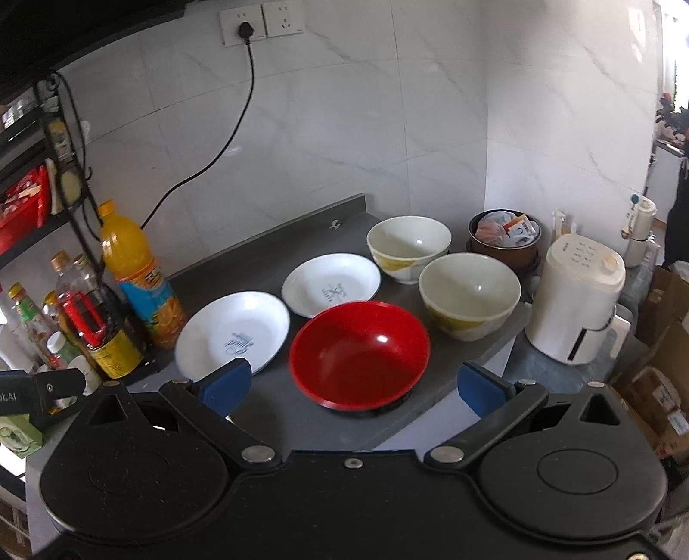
| the surface at 216,224 vs the surface at 215,47 nearer | The surface at 215,47 |
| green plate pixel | Green plate not found |
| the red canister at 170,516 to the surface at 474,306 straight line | No red canister in view |
| the wall socket at 283,18 ↔ the surface at 380,350 distance | 66 centimeters |
| real distance the surface at 197,363 to the surface at 194,82 | 51 centimeters |
| red bowl visible | Yes |
| small plate in frame | Yes |
